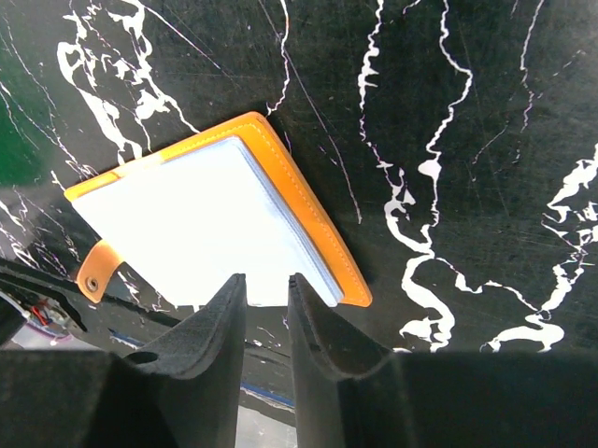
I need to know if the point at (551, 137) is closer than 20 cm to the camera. Yep
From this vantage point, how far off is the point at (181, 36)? 13.5 cm
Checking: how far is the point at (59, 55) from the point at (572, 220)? 20.0 cm
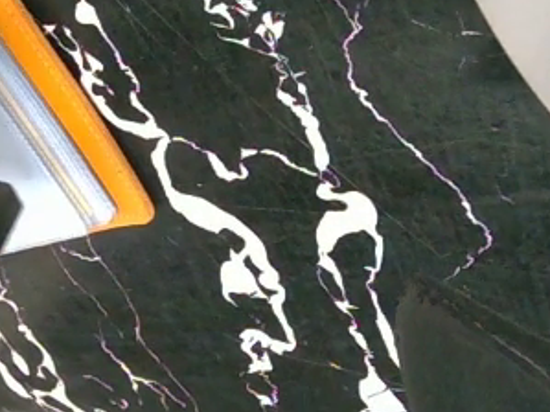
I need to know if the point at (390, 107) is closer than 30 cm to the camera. Yep
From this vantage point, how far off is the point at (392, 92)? 19.7 cm
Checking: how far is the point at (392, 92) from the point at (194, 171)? 6.8 cm
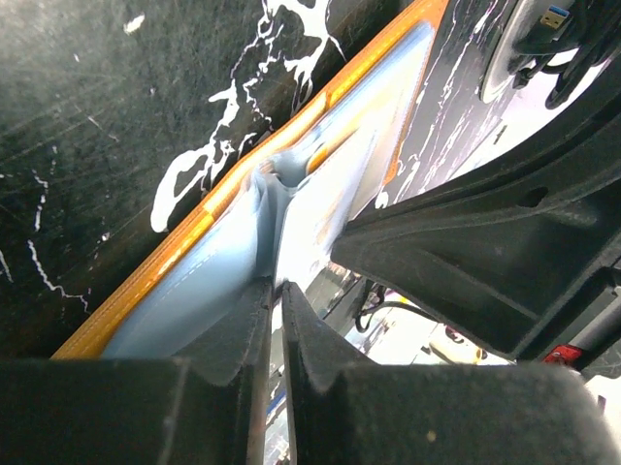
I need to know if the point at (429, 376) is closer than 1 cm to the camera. Nope
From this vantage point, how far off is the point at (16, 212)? 5.9 cm
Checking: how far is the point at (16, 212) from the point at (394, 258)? 13.6 cm
